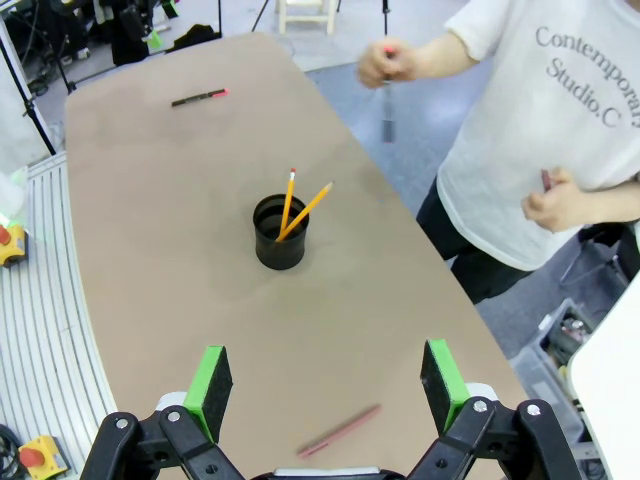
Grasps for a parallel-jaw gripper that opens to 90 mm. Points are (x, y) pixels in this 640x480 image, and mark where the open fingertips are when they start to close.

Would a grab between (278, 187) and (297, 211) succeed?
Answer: Yes

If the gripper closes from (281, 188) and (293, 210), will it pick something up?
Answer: Yes

